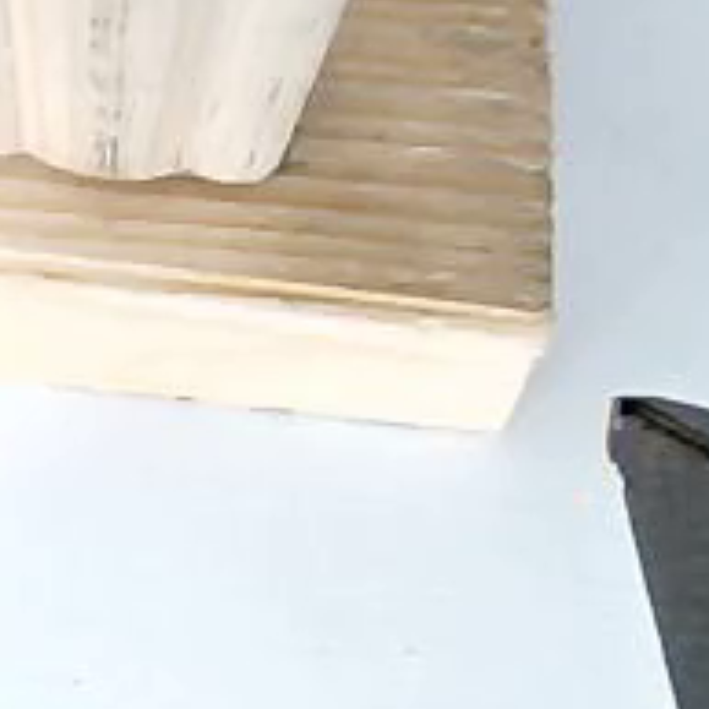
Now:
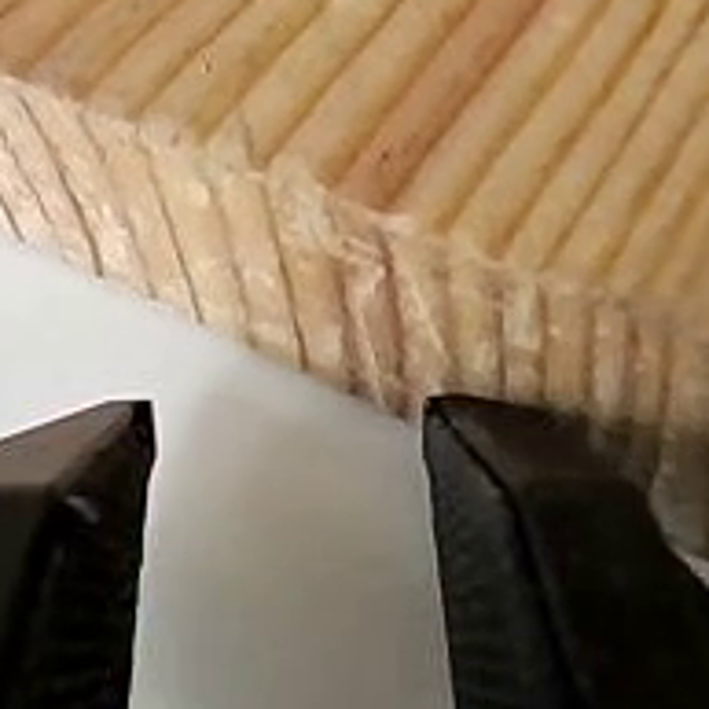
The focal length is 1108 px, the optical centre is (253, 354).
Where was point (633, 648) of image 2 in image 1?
on the gripper
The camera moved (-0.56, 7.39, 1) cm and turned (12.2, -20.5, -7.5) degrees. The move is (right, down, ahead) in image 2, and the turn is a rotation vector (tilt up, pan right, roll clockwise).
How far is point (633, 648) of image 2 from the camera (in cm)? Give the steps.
Same point in image 1: it moves with the camera, so can't triangulate
Depth by eye ≈ 6.2 cm
